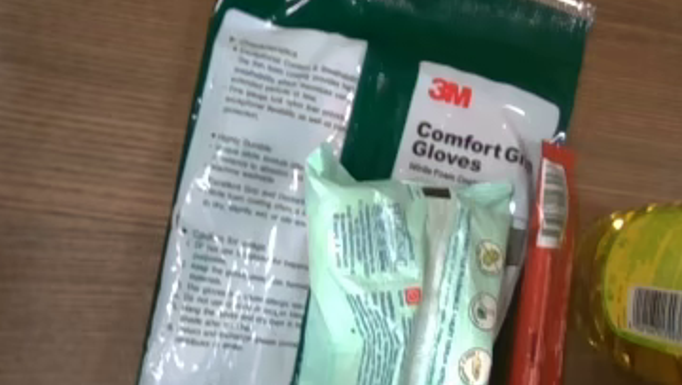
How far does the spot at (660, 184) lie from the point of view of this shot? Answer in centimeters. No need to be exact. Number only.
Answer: 25
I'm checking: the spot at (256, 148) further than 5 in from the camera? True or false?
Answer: True
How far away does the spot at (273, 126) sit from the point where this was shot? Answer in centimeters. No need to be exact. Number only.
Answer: 22
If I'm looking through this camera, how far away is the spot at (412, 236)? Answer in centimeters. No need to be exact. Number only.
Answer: 19
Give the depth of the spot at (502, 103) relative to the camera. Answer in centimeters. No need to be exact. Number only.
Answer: 23
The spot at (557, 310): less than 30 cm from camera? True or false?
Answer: True
